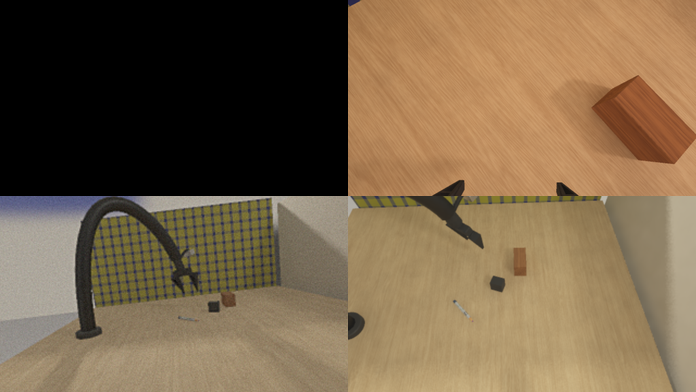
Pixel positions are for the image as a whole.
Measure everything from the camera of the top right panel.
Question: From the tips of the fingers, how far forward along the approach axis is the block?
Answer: Approx. 4.8 cm

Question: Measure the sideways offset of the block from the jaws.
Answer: 14.0 cm to the right

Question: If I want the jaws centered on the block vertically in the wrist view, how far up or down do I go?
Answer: 4.3 cm up

